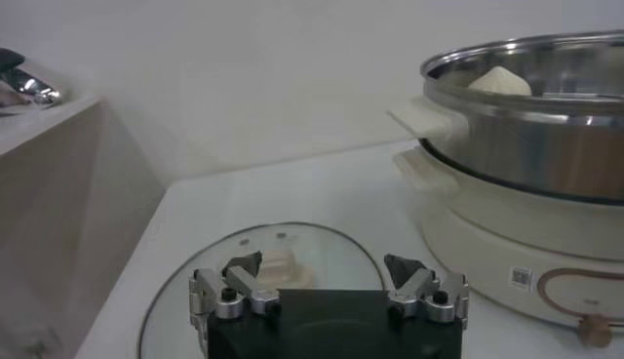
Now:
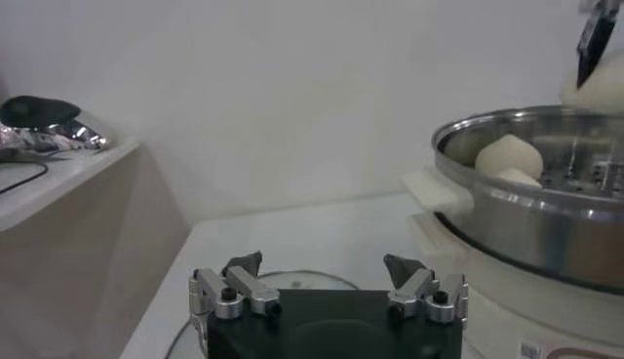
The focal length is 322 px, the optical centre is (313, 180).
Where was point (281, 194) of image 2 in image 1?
[260, 149]
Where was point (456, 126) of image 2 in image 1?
[446, 58]
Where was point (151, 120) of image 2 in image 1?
[112, 71]
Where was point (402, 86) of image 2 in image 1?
[383, 28]
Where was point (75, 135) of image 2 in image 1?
[23, 87]
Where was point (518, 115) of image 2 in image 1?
[509, 47]
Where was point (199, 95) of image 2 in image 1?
[164, 40]
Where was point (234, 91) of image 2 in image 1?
[203, 35]
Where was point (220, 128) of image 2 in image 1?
[190, 78]
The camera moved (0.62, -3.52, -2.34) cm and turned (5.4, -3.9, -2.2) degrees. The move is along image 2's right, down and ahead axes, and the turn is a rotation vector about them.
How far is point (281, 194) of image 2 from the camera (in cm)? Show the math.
In image 1: (260, 149)
Lens distortion: small
Corrected for the turn = (260, 149) rotated by (-5.4, 3.9, 2.2) degrees = (283, 178)
Shift in y = 178 - 194 = -16 px
Pixels from centre = 178 - 180 = -2 px
Depth = (focal length * move down - pixels from centre * move ahead) / shift = (322 * (-3.52) - (-2) * (-2.34)) / (-16) = (-1133.44 - 4.68) / (-16) = -1138.12 / (-16) = 71.1 cm
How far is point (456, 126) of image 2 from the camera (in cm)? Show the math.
In image 1: (446, 58)
Lens distortion: small
Corrected for the turn = (446, 58) rotated by (-5.4, 3.9, 2.2) degrees = (472, 94)
Shift in y = 94 - 126 = -32 px
Pixels from centre = 94 - 180 = -86 px
Depth = (focal length * move down - pixels from centre * move ahead) / shift = (322 * (-3.52) - (-86) * (-2.34)) / (-32) = (-1133.44 - 201.24) / (-32) = -1334.68 / (-32) = 41.7 cm
